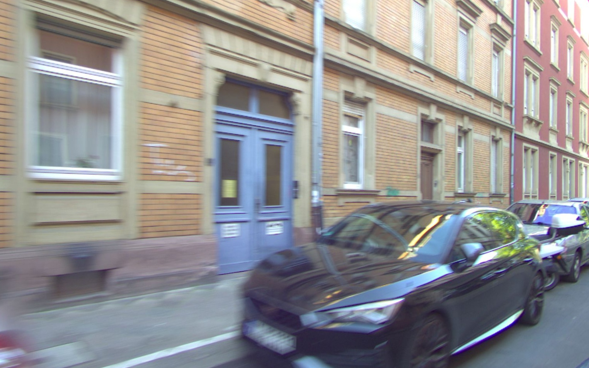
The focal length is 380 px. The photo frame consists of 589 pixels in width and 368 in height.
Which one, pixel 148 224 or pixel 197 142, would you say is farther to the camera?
pixel 197 142

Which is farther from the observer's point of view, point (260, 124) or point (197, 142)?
point (260, 124)

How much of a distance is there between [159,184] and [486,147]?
1264 centimetres

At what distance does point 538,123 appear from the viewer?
62.4 ft

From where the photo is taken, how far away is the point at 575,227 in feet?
21.0

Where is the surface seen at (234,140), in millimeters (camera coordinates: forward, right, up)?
(6780, -1082, 753)

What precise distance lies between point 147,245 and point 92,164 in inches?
52.4

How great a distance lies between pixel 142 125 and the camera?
5.32 metres

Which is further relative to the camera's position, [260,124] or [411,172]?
[411,172]

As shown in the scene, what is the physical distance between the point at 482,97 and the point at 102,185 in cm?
1335

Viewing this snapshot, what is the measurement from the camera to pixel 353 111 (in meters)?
9.16

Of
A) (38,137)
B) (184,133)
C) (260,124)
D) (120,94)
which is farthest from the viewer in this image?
(260,124)

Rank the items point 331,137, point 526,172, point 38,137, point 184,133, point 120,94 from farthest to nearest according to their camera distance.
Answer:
point 526,172 > point 331,137 > point 184,133 > point 120,94 > point 38,137

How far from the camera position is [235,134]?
22.4 ft

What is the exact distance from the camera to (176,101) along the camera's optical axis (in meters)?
5.69

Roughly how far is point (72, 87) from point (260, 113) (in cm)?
317

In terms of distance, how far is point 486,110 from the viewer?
1396cm

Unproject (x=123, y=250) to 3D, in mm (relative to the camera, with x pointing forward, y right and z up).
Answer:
(5005, -2313, -863)

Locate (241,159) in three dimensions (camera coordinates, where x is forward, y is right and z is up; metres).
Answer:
(6.87, -0.96, 0.42)

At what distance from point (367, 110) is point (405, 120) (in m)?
1.54

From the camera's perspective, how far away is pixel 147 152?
5362mm

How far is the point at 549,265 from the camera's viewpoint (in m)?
6.36

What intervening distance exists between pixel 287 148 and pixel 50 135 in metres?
4.20
